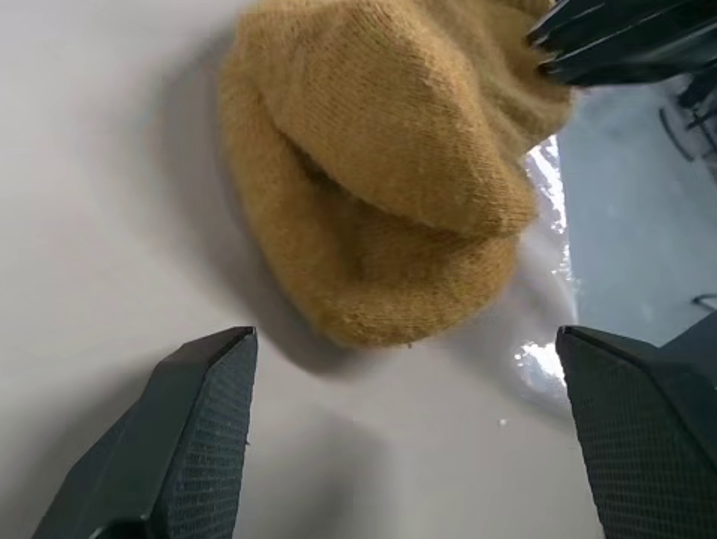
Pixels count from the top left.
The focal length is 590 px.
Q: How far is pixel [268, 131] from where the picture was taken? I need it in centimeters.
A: Roughly 11.4cm.
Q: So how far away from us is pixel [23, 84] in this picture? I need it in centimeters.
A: Roughly 9.8cm.
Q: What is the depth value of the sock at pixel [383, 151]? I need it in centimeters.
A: Roughly 10.0cm.
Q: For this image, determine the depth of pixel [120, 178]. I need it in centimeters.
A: Roughly 10.2cm.
